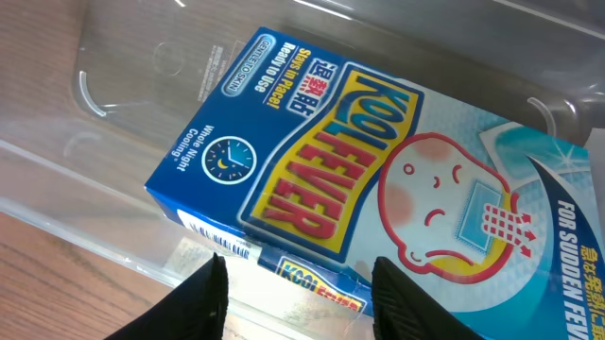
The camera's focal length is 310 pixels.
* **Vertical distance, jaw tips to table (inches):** 4
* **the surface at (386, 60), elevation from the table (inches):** 0
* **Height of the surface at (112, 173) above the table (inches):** 0
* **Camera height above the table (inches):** 7
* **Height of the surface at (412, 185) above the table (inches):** 2
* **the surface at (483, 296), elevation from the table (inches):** 3
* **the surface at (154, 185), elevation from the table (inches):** 3
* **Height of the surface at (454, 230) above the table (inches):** 2
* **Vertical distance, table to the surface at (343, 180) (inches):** 2
